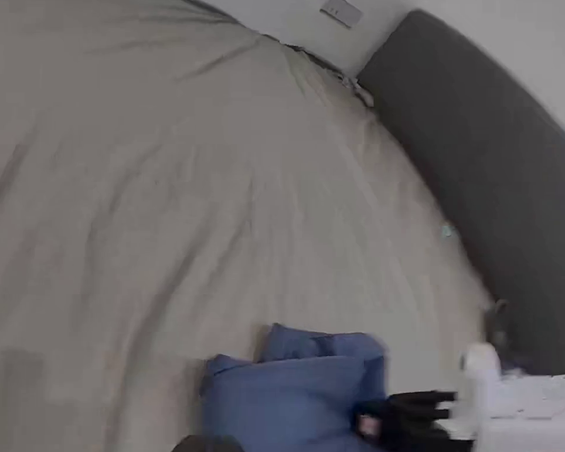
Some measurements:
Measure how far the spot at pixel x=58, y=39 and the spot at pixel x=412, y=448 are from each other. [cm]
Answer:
71.0 centimeters
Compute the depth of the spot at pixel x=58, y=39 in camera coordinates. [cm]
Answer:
42.2 centimeters
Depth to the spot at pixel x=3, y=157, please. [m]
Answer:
0.237 meters
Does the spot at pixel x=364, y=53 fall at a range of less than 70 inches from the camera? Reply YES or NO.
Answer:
YES
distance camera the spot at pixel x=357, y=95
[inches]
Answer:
54.3 inches
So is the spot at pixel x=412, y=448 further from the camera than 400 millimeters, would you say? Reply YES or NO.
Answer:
NO
